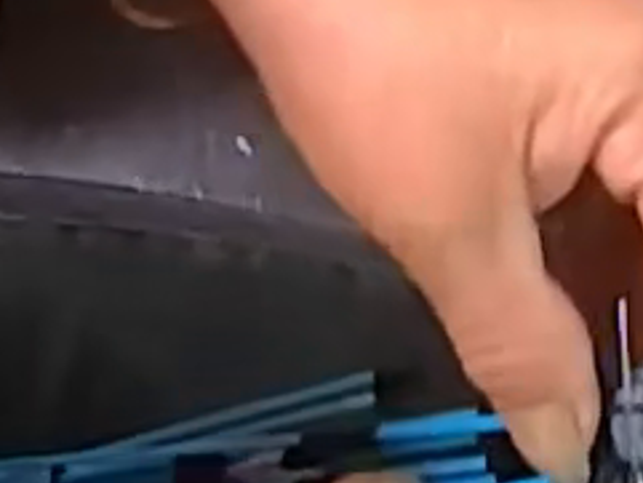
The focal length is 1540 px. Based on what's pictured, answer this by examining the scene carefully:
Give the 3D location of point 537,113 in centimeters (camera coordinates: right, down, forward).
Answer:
(3.7, -2.2, 26.1)

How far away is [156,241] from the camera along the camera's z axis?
0.524m

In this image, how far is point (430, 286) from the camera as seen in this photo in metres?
0.276

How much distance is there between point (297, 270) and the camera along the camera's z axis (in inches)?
20.73

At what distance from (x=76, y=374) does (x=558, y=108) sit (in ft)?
0.936

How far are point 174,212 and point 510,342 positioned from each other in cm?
28.2

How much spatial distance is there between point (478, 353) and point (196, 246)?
0.849 ft

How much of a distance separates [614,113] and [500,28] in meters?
0.024

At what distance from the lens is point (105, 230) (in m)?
0.523

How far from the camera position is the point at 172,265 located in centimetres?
51.9

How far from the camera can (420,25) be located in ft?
0.871

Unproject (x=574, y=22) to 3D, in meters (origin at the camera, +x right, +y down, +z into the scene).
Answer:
(0.043, -0.037, 0.260)

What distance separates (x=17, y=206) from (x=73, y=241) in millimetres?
24

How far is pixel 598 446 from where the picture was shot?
0.928 ft

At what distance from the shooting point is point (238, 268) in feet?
1.710

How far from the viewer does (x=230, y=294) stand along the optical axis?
20.28 inches

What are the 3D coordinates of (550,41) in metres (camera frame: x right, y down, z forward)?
(0.039, -0.034, 0.260)
